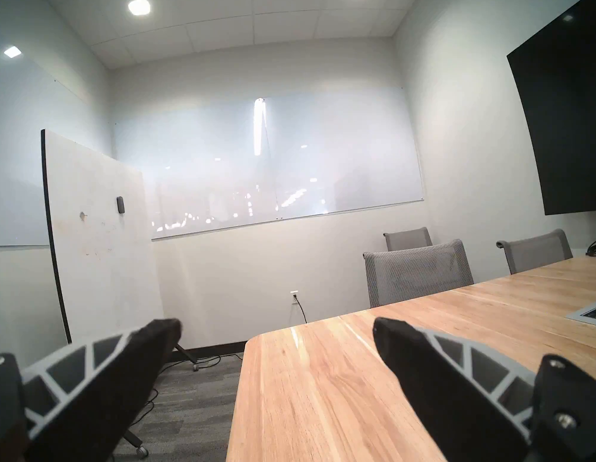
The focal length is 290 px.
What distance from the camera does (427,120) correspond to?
267.6 cm

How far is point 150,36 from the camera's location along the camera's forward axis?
235.6cm

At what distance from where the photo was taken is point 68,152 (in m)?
1.46

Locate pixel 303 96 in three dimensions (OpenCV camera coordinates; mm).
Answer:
(62, -1337, 2844)

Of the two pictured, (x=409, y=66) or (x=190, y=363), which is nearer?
(x=190, y=363)

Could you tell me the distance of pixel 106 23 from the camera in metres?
2.02

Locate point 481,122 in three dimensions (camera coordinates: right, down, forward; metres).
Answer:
(1.335, -0.791, 2.007)

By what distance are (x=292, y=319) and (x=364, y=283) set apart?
77.4 centimetres

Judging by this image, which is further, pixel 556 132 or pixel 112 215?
pixel 112 215

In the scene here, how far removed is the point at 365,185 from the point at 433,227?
0.79 metres

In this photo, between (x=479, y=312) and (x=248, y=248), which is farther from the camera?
(x=248, y=248)

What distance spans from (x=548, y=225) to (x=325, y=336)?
1.66m

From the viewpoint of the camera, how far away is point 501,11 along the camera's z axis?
1.53 m

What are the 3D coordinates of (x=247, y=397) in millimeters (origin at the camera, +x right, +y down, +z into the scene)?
(-94, 318, 519)

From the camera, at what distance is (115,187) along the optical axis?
6.440 ft

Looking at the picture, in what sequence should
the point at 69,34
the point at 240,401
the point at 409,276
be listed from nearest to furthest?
1. the point at 240,401
2. the point at 409,276
3. the point at 69,34

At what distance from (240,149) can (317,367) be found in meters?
2.47

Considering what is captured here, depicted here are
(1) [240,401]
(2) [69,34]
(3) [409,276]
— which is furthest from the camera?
(2) [69,34]

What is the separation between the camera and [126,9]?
6.430ft

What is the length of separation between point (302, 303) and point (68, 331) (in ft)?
6.27

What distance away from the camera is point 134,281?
2.04 metres

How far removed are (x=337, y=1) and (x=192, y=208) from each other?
7.475 ft

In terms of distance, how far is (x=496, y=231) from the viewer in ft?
6.68
